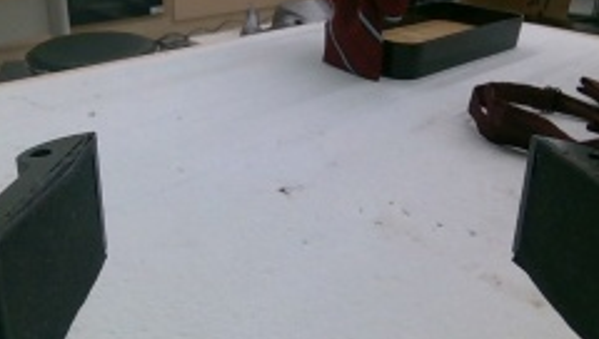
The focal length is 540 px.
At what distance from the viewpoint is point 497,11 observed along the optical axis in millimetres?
559

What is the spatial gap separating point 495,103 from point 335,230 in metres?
0.15

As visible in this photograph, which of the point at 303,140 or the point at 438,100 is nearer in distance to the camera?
the point at 303,140

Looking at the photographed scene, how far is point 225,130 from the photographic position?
332mm

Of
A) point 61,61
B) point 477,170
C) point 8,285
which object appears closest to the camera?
point 8,285

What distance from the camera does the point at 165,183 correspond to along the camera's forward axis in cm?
27.2

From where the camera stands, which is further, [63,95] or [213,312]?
[63,95]

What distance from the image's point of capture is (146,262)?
214 mm

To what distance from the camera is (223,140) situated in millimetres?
320

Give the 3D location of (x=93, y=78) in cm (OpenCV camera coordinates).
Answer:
(-16.0, -7.1, 40.7)

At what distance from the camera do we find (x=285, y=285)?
208mm

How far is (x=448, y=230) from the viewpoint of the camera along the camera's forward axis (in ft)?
0.81

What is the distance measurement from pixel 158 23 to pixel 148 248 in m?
2.84

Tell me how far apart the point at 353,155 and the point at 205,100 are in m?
0.12

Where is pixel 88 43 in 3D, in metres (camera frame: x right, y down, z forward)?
(-0.528, -0.316, 1.304)

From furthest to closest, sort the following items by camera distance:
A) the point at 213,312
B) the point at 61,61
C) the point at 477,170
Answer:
the point at 61,61 → the point at 477,170 → the point at 213,312

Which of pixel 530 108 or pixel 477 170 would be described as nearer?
pixel 477 170

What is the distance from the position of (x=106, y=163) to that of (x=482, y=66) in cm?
33.7

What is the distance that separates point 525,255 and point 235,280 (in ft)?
0.41

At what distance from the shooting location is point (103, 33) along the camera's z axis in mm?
1384

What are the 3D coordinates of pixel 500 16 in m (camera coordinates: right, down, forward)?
(0.203, -0.156, 0.557)

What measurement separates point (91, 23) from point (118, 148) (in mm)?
2583

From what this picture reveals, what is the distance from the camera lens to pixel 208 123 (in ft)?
1.12
